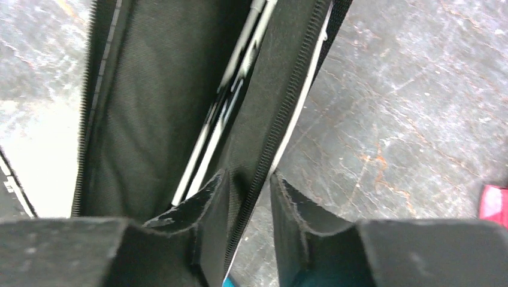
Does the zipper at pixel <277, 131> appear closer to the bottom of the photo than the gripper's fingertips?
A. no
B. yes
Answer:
A
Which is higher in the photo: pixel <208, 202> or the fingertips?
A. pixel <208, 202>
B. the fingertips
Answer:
B
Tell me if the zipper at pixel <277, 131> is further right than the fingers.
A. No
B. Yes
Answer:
B
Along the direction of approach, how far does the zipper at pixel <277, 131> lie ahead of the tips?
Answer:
0.8 centimetres.
